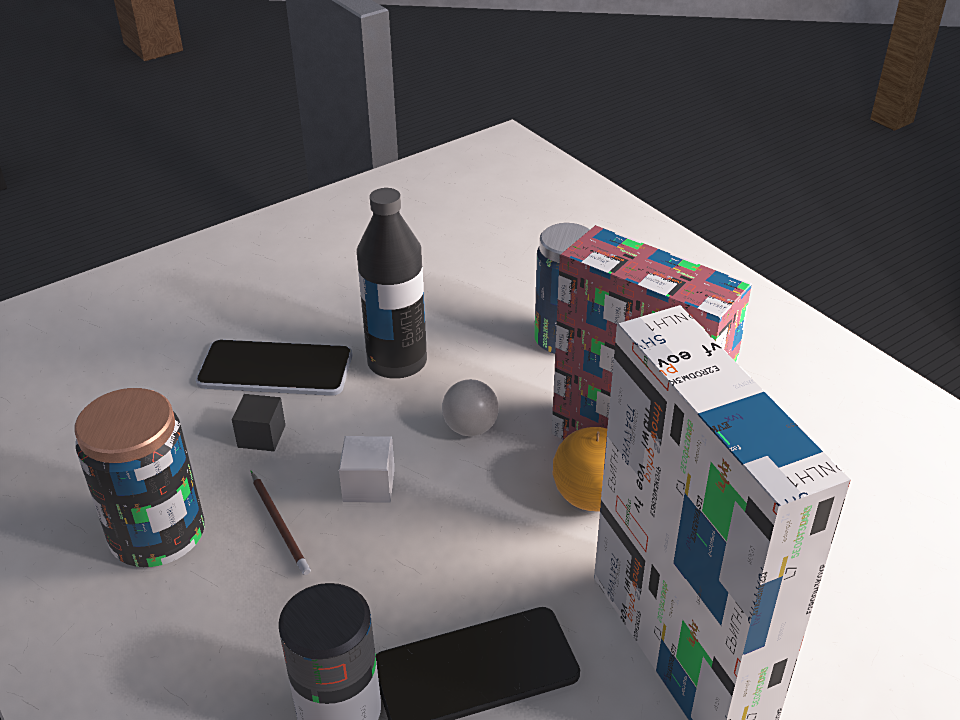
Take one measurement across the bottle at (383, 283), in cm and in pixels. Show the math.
Actual size ≈ 6.2 cm
Opposite edges: (360, 286), (422, 280)
Size in pixels = √((422 - 360)² + (286 - 280)²) = 62 px
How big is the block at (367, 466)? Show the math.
Actual size ≈ 6.1 cm
Opposite edges: (367, 436), (367, 501)
Size in pixels = 501 - 436 = 65 px
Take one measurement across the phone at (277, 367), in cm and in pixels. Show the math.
Actual size ≈ 15.8 cm
Opposite edges: (202, 363), (347, 371)
Size in pixels = √((347 - 202)² + (371 - 363)²) = 145 px
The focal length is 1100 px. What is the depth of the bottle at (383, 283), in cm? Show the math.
Distance = focal length × actual size / size in pixels = 1100 × 6.2 / 62 = 110.0 cm
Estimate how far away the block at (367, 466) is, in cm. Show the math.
Distance = focal length × actual size / size in pixels = 1100 × 6.1 / 65 = 103.2 cm
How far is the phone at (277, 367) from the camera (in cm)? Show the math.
Distance = focal length × actual size / size in pixels = 1100 × 15.8 / 145 = 119.9 cm
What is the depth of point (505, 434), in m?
1.105
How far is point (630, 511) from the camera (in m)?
0.850
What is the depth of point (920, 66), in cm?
327.6
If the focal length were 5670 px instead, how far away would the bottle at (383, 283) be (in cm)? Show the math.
Distance = focal length × actual size / size in pixels = 5670 × 6.2 / 62 = 567.0 cm
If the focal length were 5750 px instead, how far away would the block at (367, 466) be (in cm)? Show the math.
Distance = focal length × actual size / size in pixels = 5750 × 6.1 / 65 = 539.6 cm
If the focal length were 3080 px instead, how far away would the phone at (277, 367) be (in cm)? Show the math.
Distance = focal length × actual size / size in pixels = 3080 × 15.8 / 145 = 335.6 cm
